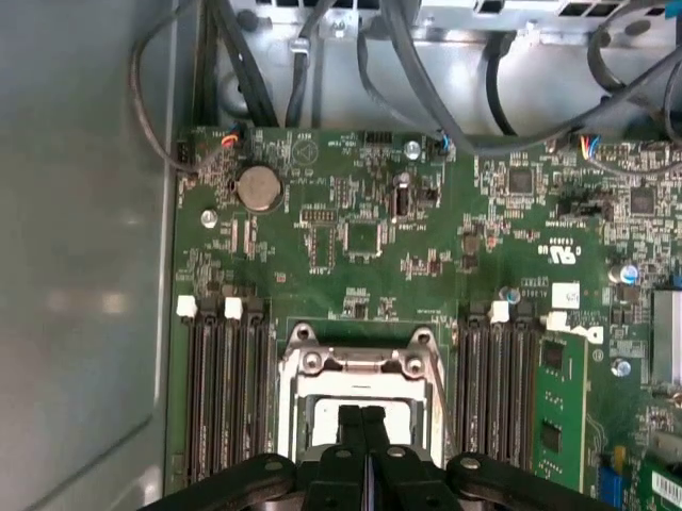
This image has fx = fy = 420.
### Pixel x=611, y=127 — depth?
21.1 centimetres

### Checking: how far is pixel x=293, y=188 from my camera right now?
19.9 centimetres

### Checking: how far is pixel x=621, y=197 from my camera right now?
19.8 centimetres

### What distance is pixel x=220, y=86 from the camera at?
21.6 centimetres

